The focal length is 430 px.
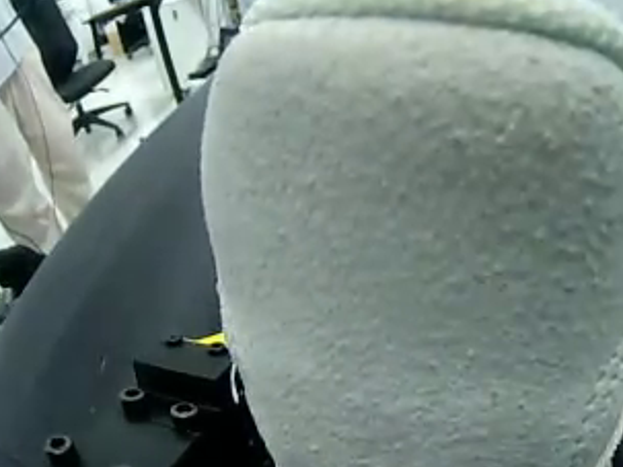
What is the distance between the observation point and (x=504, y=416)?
0.053m

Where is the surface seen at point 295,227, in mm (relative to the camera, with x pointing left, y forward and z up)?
(2, 56, 1)

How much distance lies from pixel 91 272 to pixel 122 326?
0.171ft

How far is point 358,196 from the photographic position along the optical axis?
0.051 metres

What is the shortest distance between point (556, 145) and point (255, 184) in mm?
37

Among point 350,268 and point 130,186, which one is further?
point 130,186

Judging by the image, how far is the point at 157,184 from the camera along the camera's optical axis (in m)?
0.269

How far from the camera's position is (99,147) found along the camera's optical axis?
2415 millimetres

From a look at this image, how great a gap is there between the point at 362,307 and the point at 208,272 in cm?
14.9

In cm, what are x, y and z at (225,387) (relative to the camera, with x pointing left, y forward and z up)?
(1.9, 8.2, -3.0)

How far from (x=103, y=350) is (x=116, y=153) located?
239.8cm

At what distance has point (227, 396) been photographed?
82 mm

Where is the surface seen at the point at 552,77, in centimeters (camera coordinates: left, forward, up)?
(-2.6, 4.0, 1.7)

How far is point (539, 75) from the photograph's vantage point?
41mm

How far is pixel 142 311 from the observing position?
0.608 ft

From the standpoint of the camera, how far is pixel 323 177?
5.2 centimetres

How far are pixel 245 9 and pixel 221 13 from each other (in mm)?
138

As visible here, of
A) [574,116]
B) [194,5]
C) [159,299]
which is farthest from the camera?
[194,5]

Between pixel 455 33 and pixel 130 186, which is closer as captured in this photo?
pixel 455 33

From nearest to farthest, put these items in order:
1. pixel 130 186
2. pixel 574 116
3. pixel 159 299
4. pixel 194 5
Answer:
pixel 574 116 → pixel 159 299 → pixel 130 186 → pixel 194 5

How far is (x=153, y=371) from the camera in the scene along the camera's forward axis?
0.275 ft

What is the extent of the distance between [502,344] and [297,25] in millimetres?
48

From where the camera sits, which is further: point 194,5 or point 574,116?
point 194,5
